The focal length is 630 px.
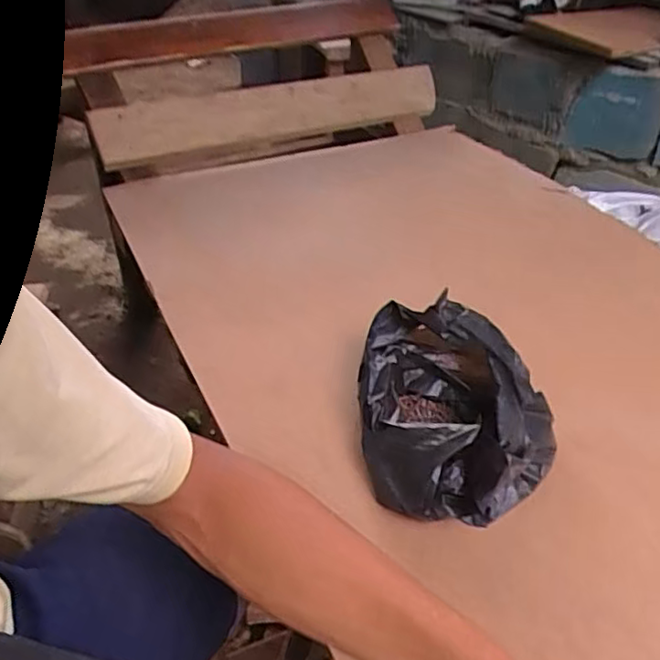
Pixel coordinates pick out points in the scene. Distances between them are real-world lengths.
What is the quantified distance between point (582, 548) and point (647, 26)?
1418 millimetres

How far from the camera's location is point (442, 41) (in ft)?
5.582

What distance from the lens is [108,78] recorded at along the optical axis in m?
0.990

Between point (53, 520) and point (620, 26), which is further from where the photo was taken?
point (620, 26)

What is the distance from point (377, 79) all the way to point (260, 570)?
0.924m

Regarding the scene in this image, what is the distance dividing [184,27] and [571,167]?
101.0 centimetres

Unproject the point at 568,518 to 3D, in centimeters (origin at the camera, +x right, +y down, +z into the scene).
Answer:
(19.8, 15.7, 52.4)

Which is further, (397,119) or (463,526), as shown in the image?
(397,119)

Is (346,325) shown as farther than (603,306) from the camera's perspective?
No

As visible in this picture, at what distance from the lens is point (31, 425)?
318 millimetres

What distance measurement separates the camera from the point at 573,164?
157.4cm

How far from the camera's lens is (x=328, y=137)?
42.46 inches

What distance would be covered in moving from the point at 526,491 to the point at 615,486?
86mm

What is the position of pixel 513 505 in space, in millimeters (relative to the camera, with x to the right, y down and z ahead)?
(154, 147, 527)

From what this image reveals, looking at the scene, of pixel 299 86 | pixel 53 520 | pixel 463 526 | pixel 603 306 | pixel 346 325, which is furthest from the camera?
pixel 299 86

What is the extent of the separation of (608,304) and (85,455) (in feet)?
2.263

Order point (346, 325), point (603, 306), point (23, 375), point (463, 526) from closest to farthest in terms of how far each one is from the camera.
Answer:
point (23, 375) → point (463, 526) → point (346, 325) → point (603, 306)

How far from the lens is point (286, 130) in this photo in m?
1.067

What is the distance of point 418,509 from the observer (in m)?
0.505

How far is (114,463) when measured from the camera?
13.39 inches

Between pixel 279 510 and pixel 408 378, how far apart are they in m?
0.256

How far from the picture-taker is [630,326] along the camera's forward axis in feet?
2.489

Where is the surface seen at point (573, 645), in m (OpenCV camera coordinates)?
(0.171, 0.222, 0.442)
